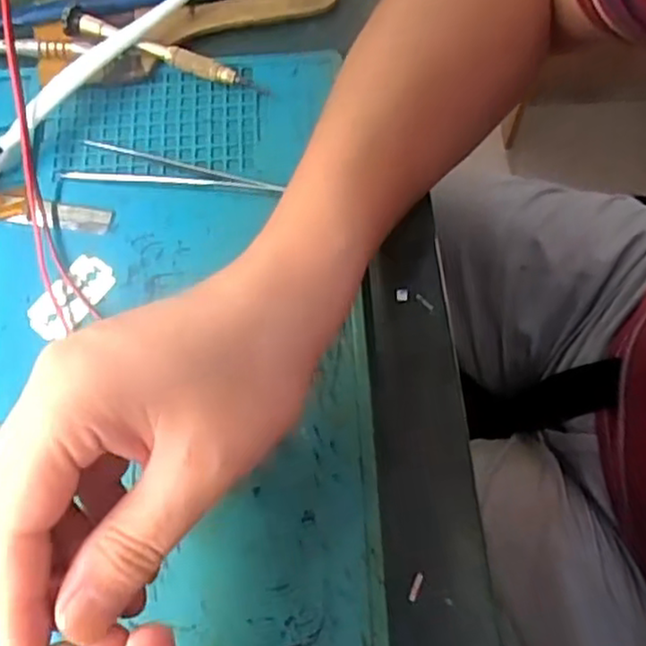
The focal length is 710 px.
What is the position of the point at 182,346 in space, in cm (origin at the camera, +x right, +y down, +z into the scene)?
(-4.1, 0.7, 20.7)

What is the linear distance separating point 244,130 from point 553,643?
38.0 cm

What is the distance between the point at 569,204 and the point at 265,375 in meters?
0.455

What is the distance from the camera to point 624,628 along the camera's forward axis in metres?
0.461

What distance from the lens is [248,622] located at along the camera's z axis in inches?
10.99

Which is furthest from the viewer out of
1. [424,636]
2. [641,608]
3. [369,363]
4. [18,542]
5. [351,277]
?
[641,608]

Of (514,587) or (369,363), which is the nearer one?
(369,363)

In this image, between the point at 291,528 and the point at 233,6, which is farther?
the point at 233,6

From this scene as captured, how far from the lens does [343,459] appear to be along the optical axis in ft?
0.985

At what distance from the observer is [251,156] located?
35.1 cm

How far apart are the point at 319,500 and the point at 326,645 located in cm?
5.3

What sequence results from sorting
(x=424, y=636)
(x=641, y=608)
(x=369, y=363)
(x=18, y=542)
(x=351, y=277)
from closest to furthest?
(x=18, y=542) → (x=351, y=277) → (x=424, y=636) → (x=369, y=363) → (x=641, y=608)

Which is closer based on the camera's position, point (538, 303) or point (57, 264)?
point (57, 264)

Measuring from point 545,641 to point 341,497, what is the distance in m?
0.264

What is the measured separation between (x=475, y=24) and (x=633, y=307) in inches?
11.52

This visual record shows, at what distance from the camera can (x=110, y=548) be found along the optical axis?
0.675 ft

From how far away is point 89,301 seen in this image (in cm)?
32.6

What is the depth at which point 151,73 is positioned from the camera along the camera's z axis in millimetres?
366

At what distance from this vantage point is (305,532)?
29.0 centimetres

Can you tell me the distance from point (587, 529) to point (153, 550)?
0.363m

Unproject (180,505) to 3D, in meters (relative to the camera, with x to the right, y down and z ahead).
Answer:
(-0.041, 0.052, 0.206)

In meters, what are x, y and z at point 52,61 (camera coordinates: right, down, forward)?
(-0.141, -0.136, 0.362)

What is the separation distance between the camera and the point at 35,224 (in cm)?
34.1
